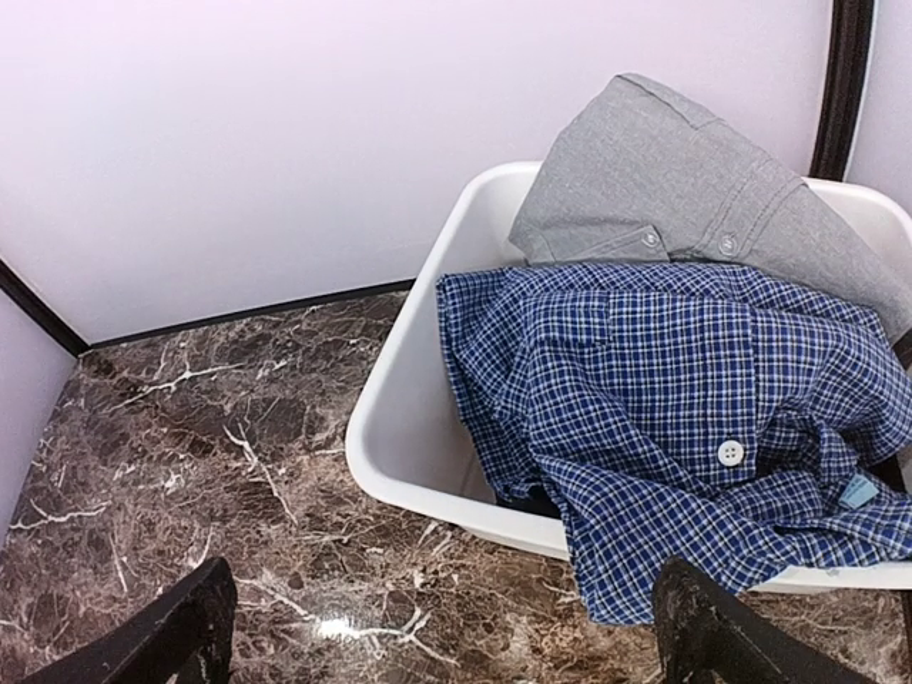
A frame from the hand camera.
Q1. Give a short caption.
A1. A blue checked shirt and a grey garment lie in a white bin on a marbled surface.

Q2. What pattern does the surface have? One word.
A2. Marbled

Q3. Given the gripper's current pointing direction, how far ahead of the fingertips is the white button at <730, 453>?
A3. 93 millimetres

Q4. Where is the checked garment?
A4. In the white bin

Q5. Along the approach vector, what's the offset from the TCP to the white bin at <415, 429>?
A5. 179 millimetres

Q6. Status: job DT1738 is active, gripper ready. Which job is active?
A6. The active job is DT1738.

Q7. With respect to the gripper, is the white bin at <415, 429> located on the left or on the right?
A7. left

